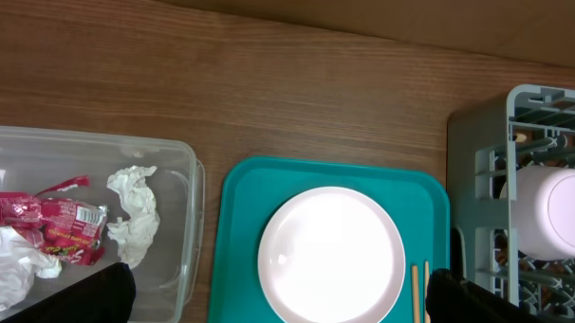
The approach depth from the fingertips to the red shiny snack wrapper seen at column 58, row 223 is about 228 millimeters.
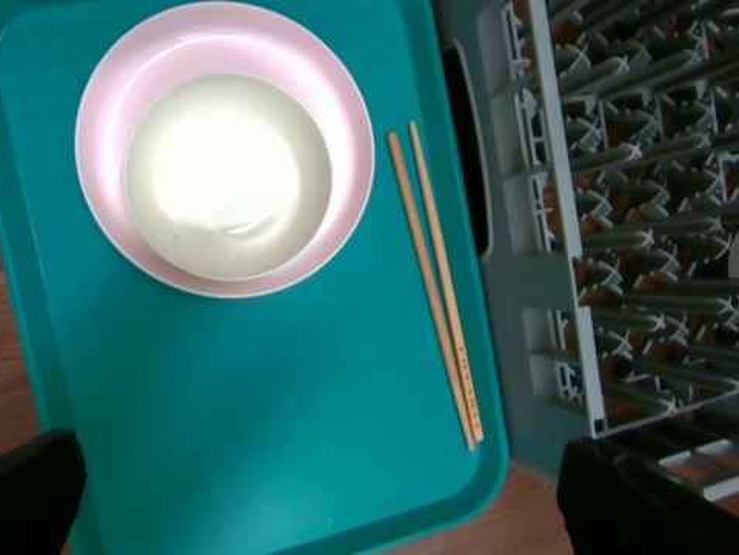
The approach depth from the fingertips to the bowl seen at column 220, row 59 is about 282 millimeters.
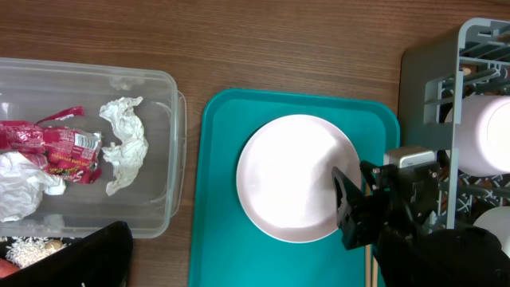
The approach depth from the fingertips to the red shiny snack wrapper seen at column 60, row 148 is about 241 millimeters.
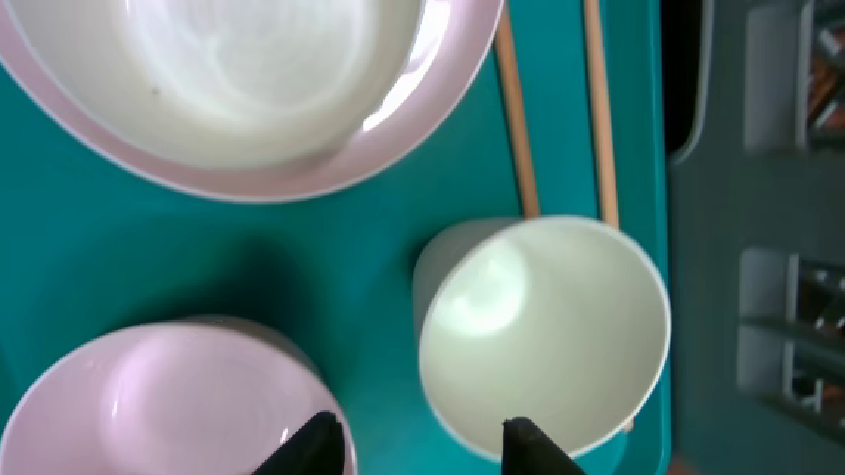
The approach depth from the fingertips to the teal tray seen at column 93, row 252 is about 105 millimeters.
